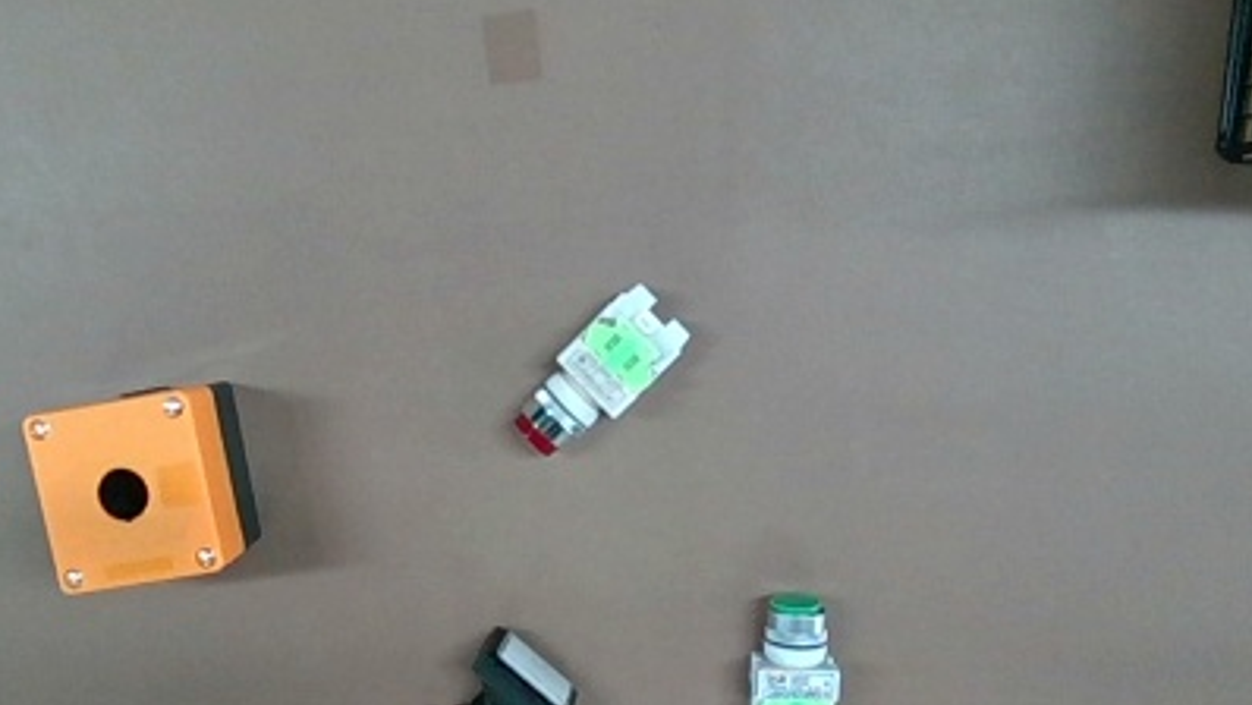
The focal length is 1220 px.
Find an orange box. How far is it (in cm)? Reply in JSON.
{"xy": [146, 492], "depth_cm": 51.2}
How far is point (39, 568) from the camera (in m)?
0.576
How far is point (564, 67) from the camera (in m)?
0.532
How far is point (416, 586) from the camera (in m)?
0.574
